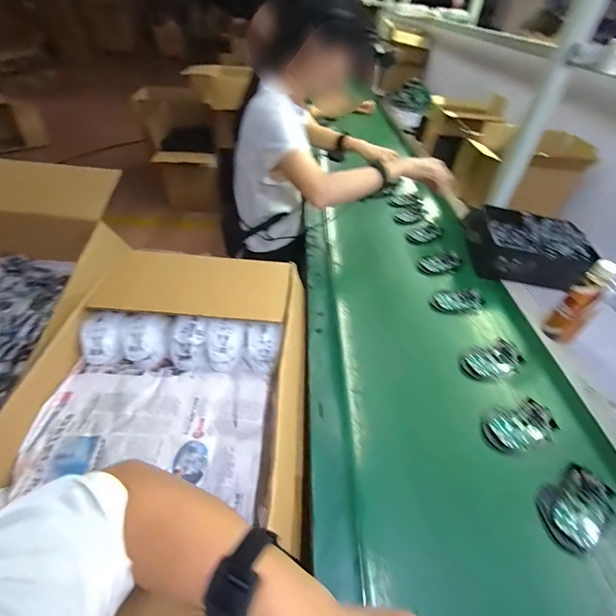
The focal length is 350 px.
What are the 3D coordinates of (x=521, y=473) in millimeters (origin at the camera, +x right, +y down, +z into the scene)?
(298, 231, 487)

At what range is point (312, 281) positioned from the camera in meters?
0.734

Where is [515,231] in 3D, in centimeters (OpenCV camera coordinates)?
(52.0, -19.2, 87.2)

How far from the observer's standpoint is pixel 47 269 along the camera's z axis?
3.216 feet

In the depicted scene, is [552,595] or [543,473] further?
[543,473]

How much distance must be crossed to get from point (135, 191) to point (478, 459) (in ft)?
7.212

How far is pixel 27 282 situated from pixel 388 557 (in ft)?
3.554

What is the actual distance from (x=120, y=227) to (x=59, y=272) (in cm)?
119.1

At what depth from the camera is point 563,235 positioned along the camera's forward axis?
827 mm

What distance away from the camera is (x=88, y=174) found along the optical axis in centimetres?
109.8

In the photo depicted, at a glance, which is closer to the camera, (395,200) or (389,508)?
(389,508)

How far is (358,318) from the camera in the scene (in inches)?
32.83

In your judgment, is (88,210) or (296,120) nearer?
(296,120)

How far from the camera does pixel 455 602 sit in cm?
43.4

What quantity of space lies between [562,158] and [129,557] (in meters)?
1.259

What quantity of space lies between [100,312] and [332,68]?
780 millimetres

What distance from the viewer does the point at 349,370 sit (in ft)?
1.889

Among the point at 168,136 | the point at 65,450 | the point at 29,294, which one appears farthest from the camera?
the point at 168,136

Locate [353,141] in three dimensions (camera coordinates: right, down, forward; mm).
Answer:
(152, -559, 1171)

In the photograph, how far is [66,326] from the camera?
556mm

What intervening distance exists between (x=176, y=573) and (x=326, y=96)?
3.305 feet

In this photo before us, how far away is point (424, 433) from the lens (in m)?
0.626

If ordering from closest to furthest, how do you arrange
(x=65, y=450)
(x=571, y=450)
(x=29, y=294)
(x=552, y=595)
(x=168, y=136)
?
(x=552, y=595), (x=65, y=450), (x=571, y=450), (x=29, y=294), (x=168, y=136)
